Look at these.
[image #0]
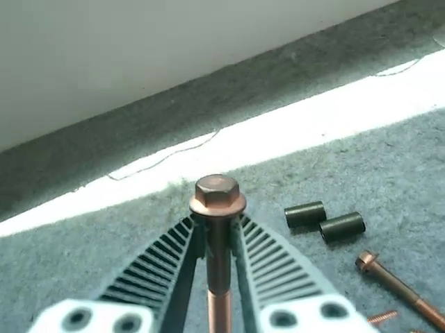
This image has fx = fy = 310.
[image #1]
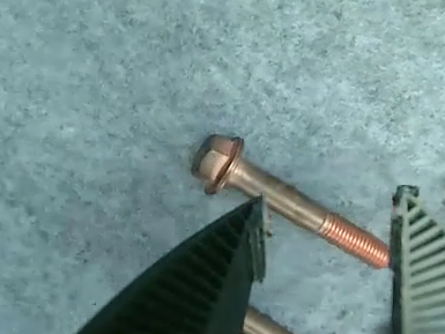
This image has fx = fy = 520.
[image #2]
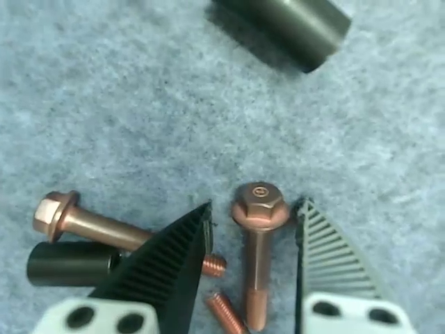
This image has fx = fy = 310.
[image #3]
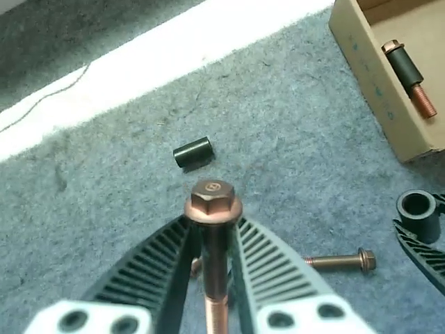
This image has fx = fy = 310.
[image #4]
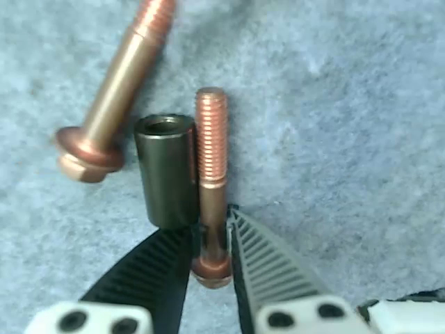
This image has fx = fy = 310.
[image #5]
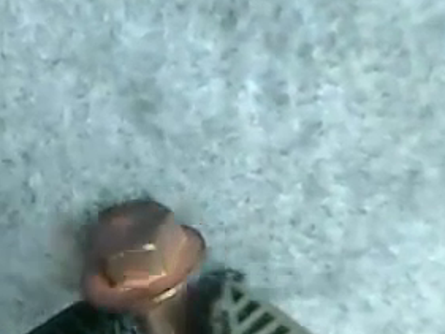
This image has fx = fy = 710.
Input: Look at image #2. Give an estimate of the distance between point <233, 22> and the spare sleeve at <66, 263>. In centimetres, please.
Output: The actual distance between point <233, 22> and the spare sleeve at <66, 263> is close to 10.4 cm.
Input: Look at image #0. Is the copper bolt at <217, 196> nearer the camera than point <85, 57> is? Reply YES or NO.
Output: YES
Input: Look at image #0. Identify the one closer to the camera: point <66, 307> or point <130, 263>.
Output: For point <66, 307> versus point <130, 263>, closer to the camera is point <66, 307>.
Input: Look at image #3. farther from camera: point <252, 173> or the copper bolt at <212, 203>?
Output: Comparing point <252, 173> with the copper bolt at <212, 203>, the object at greater depth is point <252, 173>.
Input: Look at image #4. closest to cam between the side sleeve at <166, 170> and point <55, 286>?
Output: Depth-wise, of the side sleeve at <166, 170> and point <55, 286>, the nearer is the side sleeve at <166, 170>.
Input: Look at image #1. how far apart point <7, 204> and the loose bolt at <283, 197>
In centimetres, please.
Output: The Euclidean distance from point <7, 204> to the loose bolt at <283, 197> measures 9.8 cm.
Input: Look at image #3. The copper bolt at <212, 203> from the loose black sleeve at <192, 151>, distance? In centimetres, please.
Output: The distance from the copper bolt at <212, 203> to the loose black sleeve at <192, 151> is 17.7 cm.
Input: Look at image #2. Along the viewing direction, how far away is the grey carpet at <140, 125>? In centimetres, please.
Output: The range from the camera to the grey carpet at <140, 125> is 10.8 cm.
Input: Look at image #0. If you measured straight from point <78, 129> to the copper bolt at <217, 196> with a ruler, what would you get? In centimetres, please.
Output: The copper bolt at <217, 196> lies at a distance from point <78, 129> of about 43.5 cm.
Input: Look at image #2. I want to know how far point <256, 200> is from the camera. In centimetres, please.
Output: Point <256, 200> is at a depth of 10.6 cm.
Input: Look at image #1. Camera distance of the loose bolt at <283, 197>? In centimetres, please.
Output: The loose bolt at <283, 197> is at a depth of 16.5 cm.
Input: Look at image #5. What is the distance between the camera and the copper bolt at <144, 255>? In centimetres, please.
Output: The copper bolt at <144, 255> appears at a camera distance of 10.4 cm.
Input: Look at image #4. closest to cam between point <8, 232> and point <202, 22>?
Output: Between point <8, 232> and point <202, 22>, the one closer to the camera is point <202, 22>.
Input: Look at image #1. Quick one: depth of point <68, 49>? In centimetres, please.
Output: The distance between the lens and point <68, 49> is 16.1 cm.
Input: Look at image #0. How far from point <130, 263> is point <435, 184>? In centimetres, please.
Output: The vector from point <435, 184> to point <130, 263> has a length of 27.9 cm.
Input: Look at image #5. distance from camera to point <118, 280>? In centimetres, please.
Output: From where the picture was taken, point <118, 280> is about 10.4 cm away.
